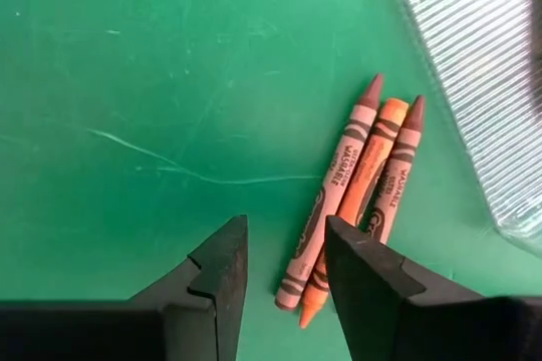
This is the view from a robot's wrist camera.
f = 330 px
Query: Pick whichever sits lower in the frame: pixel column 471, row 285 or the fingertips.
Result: Pixel column 471, row 285 is lower in the frame.
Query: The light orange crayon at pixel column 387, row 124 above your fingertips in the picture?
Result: Yes.
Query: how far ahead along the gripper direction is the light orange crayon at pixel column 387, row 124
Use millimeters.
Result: Around 21 millimeters forward.
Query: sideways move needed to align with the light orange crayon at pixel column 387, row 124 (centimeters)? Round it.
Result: Best guess: 4 centimeters right.
